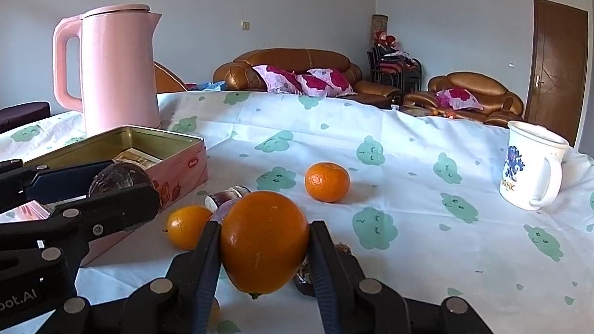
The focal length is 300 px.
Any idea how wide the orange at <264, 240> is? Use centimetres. About 3.3 centimetres.
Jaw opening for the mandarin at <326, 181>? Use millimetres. About 48 millimetres.
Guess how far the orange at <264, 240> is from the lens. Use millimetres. About 101 millimetres.
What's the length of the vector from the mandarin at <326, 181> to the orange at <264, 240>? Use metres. About 0.200 metres.
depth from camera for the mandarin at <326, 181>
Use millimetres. About 291 millimetres.
